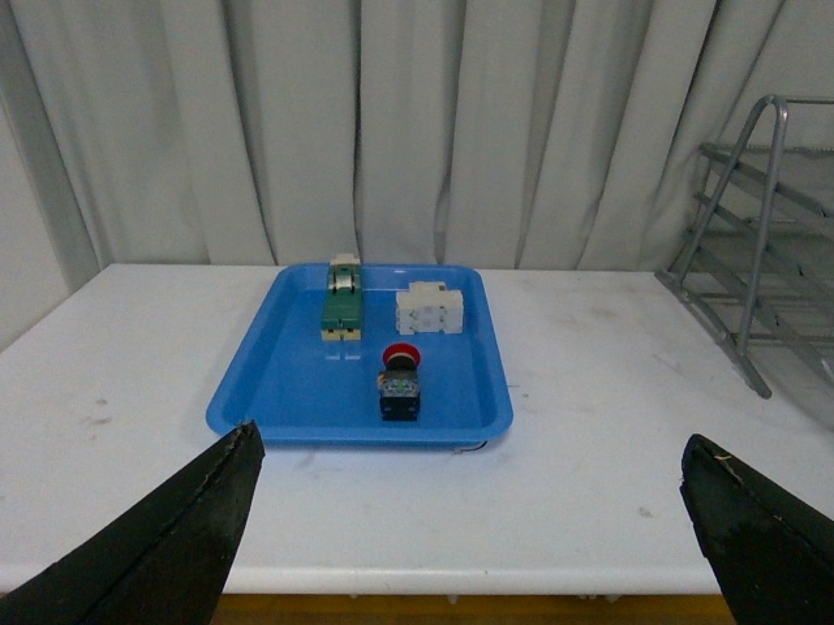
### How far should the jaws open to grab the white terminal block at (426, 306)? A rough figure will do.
0.08 meters

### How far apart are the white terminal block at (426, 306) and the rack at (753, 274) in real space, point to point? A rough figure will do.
0.34 meters

